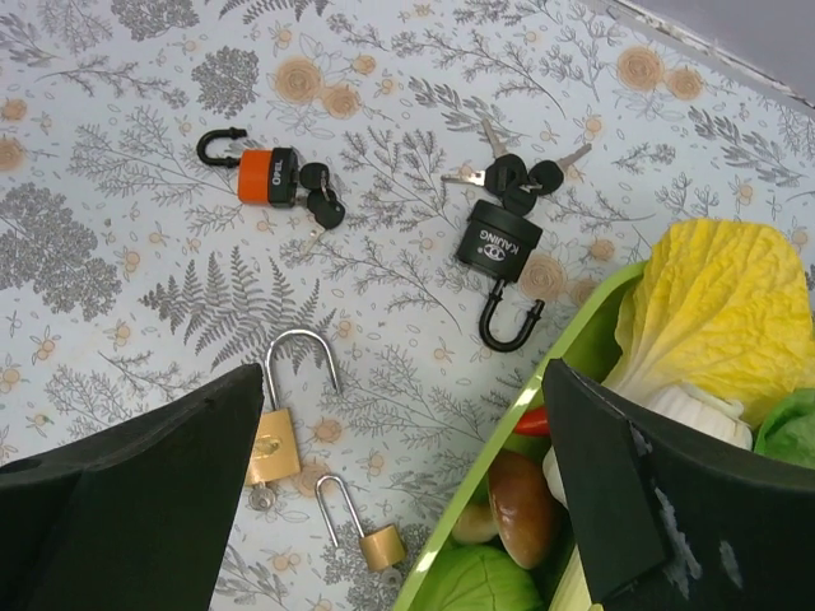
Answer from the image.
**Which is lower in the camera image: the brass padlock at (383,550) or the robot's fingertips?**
the brass padlock at (383,550)

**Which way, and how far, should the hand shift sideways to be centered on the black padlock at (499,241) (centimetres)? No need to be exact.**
7 centimetres right

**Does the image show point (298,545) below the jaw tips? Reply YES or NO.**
YES

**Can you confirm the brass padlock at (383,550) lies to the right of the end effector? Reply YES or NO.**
NO

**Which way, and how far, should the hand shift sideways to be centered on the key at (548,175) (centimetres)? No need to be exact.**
11 centimetres right

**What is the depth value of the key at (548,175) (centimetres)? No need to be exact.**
41 centimetres

